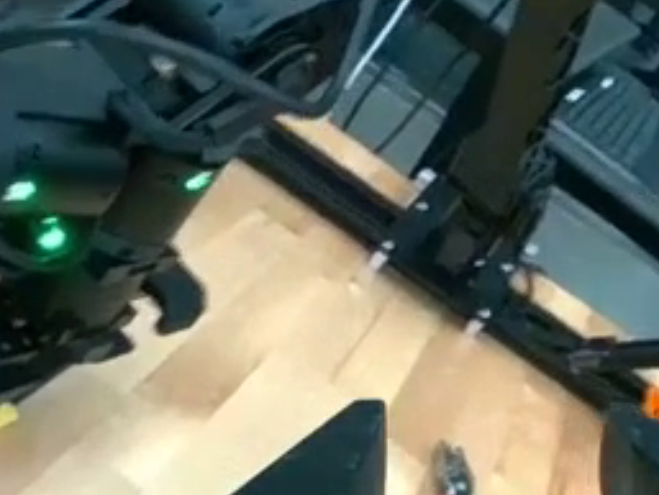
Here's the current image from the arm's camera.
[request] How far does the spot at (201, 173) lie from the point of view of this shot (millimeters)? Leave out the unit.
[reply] 354
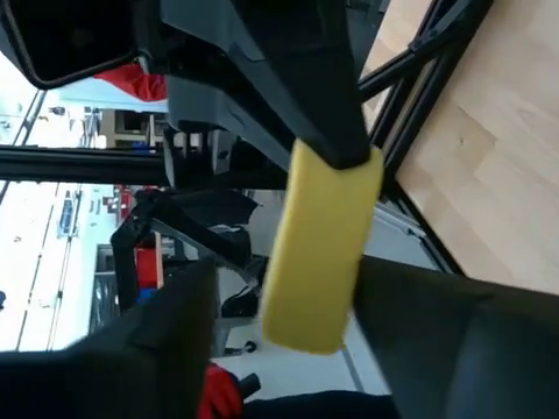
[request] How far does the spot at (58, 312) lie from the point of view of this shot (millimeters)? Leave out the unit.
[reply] 3680
